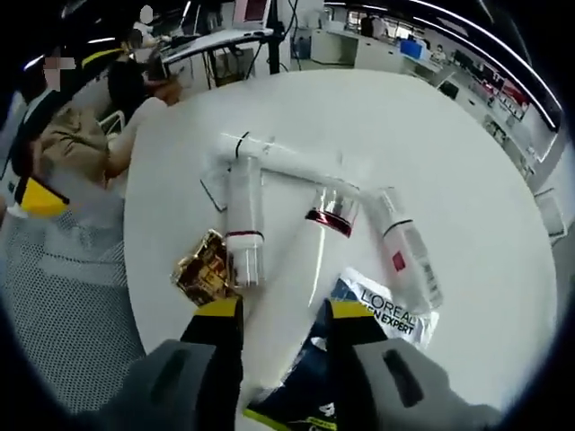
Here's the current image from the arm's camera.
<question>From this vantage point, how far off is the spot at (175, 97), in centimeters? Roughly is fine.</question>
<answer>111</answer>
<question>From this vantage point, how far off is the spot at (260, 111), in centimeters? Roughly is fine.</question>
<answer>28</answer>
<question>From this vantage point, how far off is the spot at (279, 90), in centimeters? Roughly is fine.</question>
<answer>33</answer>
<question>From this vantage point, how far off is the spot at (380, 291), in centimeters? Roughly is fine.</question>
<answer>14</answer>
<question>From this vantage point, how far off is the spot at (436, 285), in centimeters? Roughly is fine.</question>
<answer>11</answer>
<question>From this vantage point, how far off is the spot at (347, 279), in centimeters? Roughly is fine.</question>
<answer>15</answer>
